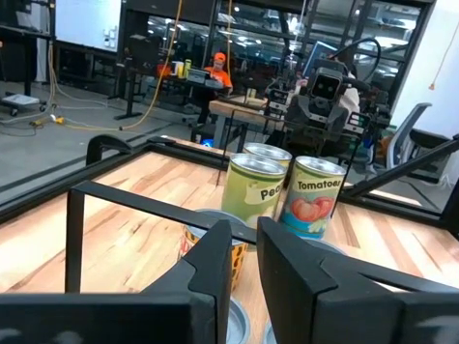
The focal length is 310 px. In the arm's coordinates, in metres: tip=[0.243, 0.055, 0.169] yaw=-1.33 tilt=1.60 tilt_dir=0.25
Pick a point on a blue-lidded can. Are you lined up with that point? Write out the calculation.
Blue-lidded can: at (317, 179)
Spot straight below the gripper: below the image
Offset right in the image ~ 0.133 m
Offset up in the image ~ 0.278 m
Image right, in the arm's axes = (cos(yaw), sin(yaw)) = (cos(-1.33), sin(-1.33)) = (0.238, -0.971)
Image up, in the arm's axes = (-sin(yaw), cos(yaw)) = (0.971, 0.238)
Move = offset right * image right + offset up * image up = 0.133 * (0.238, -0.971) + 0.278 * (0.971, 0.238) = (0.302, -0.063) m
Goal = tip + move = (0.243, 0.055) + (0.302, -0.063) = (0.545, -0.008) m
Distance to move = sqrt(0.302**2 + (-0.063)**2) = 0.309 m
Lined up (within 0.02 m)? 0.309 >= 0.02, so no
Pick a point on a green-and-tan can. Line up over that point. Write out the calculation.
Green-and-tan can: at (256, 174)
Spot straight below the gripper: below the image
Offset right in the image ~ 0.045 m
Offset up in the image ~ 0.224 m
Image right, in the arm's axes = (cos(yaw), sin(yaw)) = (cos(-1.33), sin(-1.33)) = (0.238, -0.971)
Image up, in the arm's axes = (-sin(yaw), cos(yaw)) = (0.971, 0.238)
Move = offset right * image right + offset up * image up = 0.045 * (0.238, -0.971) + 0.224 * (0.971, 0.238) = (0.228, 0.010) m
Goal = tip + move = (0.243, 0.055) + (0.228, 0.010) = (0.471, 0.065) m
Distance to move = sqrt(0.228**2 + 0.010**2) = 0.228 m
Lined up to begin with (within 0.02 m)? 0.228 >= 0.02, so no
